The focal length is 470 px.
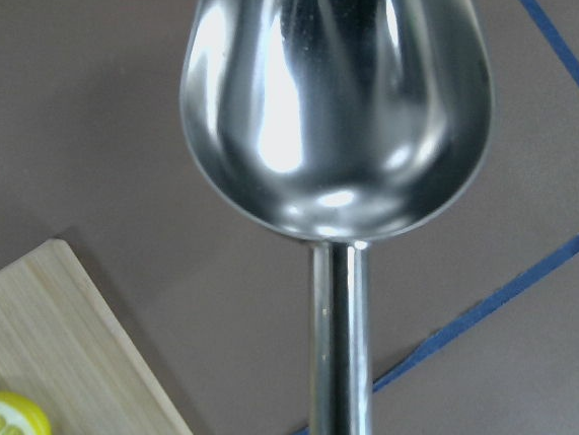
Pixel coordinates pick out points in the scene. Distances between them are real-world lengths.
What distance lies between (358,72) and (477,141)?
0.037 meters

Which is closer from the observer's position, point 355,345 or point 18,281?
point 355,345

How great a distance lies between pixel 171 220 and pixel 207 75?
0.176 metres

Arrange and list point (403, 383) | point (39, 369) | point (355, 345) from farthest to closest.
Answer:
point (403, 383) > point (39, 369) > point (355, 345)

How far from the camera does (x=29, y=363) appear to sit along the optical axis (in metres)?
0.267

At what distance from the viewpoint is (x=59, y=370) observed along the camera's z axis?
10.52 inches

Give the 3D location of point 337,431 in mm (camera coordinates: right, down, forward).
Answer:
(11, 48, 104)

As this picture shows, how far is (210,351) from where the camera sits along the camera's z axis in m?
0.289

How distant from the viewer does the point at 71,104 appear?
0.975 feet

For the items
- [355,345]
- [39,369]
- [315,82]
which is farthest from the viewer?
[39,369]

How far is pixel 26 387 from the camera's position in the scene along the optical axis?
0.872 ft

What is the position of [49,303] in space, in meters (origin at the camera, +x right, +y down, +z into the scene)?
(-0.137, 0.049, 0.270)

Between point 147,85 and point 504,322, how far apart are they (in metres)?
0.274

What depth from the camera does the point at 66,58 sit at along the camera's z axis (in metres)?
0.299

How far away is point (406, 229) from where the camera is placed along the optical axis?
0.390 feet

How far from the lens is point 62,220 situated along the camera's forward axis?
29.1cm

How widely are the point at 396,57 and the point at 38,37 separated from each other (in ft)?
0.871

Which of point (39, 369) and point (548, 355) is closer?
point (39, 369)

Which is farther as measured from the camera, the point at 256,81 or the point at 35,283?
the point at 35,283

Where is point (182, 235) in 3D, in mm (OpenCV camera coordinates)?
(-67, 11, 294)

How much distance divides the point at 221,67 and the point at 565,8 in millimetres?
296

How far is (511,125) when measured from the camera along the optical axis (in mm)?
309
